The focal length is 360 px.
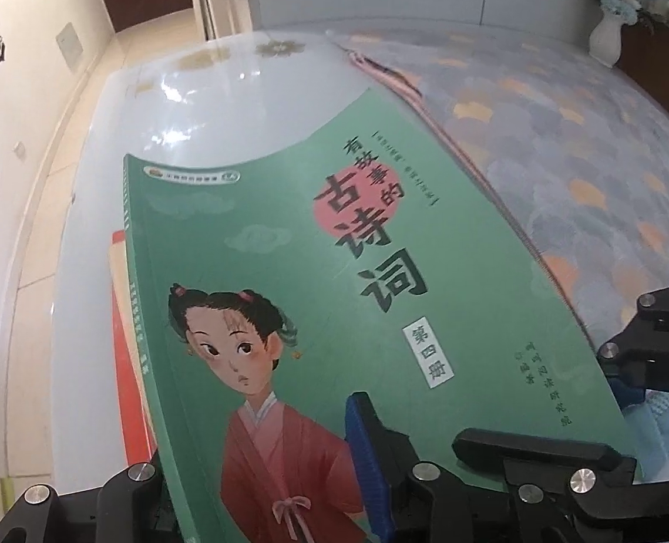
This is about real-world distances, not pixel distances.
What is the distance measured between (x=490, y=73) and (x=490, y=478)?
49.1cm

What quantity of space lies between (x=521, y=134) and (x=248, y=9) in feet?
1.387

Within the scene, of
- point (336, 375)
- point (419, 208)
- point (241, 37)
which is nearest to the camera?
point (336, 375)

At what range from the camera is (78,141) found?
156.5cm

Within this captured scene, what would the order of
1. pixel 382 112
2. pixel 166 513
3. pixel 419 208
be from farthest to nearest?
pixel 382 112
pixel 419 208
pixel 166 513

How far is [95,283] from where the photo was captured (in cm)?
21.9

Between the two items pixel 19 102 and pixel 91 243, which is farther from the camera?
pixel 19 102

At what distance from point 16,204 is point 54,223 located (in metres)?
0.234

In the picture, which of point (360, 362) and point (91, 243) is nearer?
point (360, 362)

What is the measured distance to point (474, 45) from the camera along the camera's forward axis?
0.480 m

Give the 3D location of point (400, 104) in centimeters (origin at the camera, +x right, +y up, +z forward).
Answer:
(7.3, 17.5, 34.6)

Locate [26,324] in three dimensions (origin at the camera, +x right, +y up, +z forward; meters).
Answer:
(-1.112, -0.166, 0.953)

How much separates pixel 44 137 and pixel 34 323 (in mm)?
1180

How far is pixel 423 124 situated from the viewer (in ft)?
1.056

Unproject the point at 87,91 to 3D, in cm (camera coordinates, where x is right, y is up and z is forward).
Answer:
(-169.9, 137.9, 193.4)

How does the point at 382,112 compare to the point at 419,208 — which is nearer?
the point at 419,208

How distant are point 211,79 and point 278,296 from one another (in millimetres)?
382

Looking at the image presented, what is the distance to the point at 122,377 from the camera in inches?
7.13

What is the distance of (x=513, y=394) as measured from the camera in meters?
0.113

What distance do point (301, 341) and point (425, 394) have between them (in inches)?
1.96

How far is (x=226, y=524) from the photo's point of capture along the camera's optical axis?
0.069 m

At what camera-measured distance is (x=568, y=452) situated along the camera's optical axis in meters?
0.081

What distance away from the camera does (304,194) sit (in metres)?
0.178
